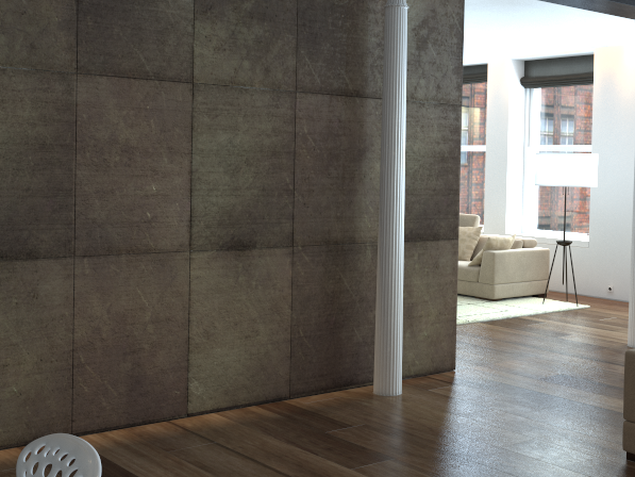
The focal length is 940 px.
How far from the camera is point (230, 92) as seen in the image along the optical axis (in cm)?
579

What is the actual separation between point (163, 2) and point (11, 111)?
1.10 meters

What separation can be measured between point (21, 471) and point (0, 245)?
8.99 ft

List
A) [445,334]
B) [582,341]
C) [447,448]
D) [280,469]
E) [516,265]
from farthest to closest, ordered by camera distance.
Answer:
[516,265] > [582,341] > [445,334] > [447,448] > [280,469]

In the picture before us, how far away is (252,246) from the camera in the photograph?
5974 mm

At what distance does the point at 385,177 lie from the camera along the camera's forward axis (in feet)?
20.6

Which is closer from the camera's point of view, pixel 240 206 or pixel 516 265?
pixel 240 206

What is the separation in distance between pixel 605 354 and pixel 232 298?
359 cm

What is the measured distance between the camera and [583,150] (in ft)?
38.7

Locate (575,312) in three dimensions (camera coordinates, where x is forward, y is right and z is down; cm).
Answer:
(1014, 280, 80)

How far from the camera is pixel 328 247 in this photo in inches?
250

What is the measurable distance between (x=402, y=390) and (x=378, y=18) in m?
2.57

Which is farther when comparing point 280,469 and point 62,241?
point 62,241

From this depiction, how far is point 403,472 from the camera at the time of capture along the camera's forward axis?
4.79 metres

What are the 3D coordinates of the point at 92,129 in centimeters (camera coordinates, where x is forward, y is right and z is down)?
(528, -125, -61)

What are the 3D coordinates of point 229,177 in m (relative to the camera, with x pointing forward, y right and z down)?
(5.83, -0.54, -0.38)

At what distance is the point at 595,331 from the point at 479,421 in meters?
3.62

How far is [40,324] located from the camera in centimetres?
519

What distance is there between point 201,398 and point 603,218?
689cm

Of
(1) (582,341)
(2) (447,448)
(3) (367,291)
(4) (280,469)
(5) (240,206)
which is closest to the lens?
(4) (280,469)

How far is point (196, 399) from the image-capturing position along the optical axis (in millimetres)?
5812

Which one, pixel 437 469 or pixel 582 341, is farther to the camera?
pixel 582 341

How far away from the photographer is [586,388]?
664cm
